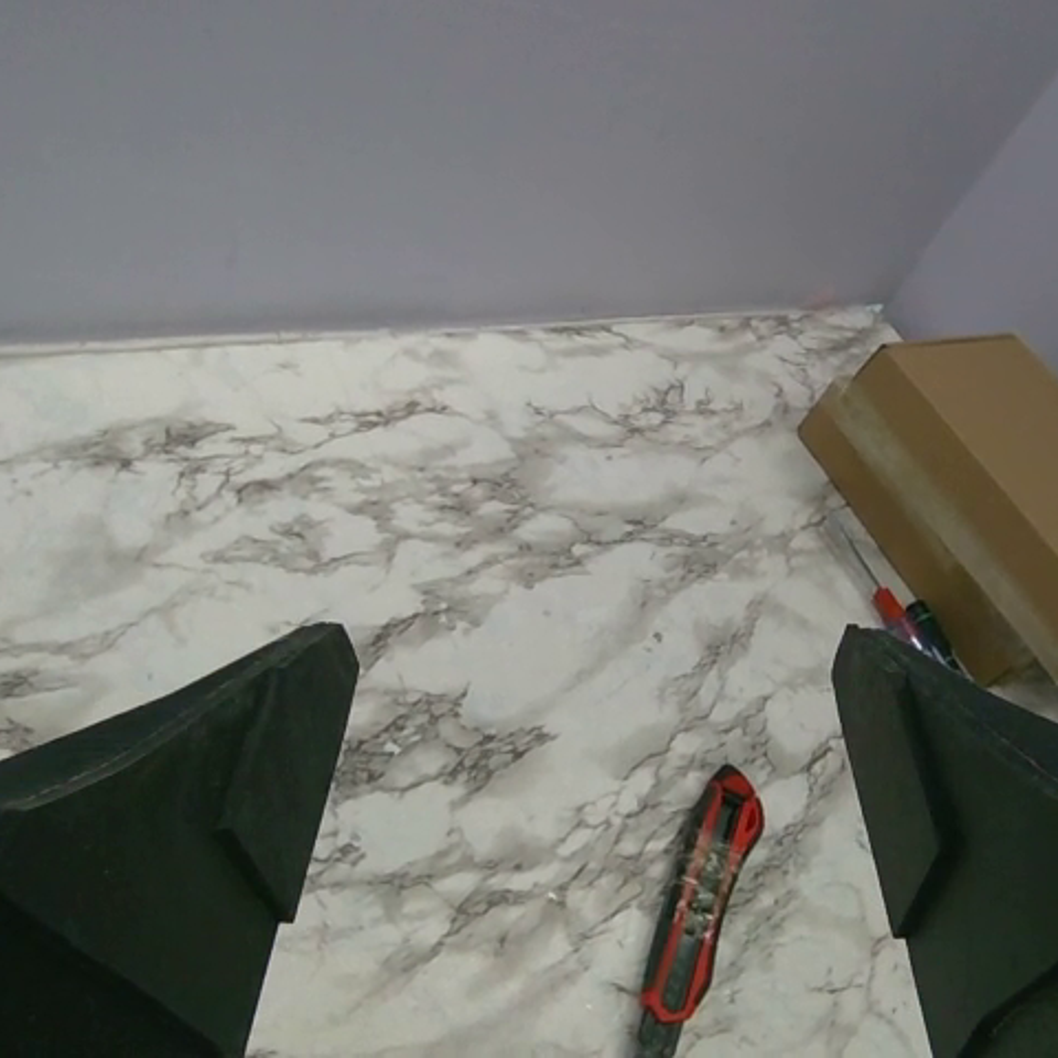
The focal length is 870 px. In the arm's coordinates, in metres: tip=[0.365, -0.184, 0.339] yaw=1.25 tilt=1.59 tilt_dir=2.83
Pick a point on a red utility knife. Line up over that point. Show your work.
Red utility knife: at (724, 825)
Going straight down, the gripper lands at: (352, 1030)
Offset right in the picture ≈ 0.178 m
Offset up in the picture ≈ 0.111 m
Picture right, in the arm's axes = (cos(yaw), sin(yaw)) = (cos(1.25), sin(1.25)) = (0.315, 0.949)
Picture up, in the arm's axes = (-sin(yaw), cos(yaw)) = (-0.949, 0.315)
Move = offset right · picture right + offset up · picture up = 0.178 · (0.315, 0.949) + 0.111 · (-0.949, 0.315) = (-0.049, 0.204) m
Goal = tip + move = (0.365, -0.184) + (-0.049, 0.204) = (0.316, 0.020) m
Distance to move = √((-0.049)² + 0.204²) = 0.210 m
Lined up already (within 0.02 m)? 0.210 ≥ 0.02, so no
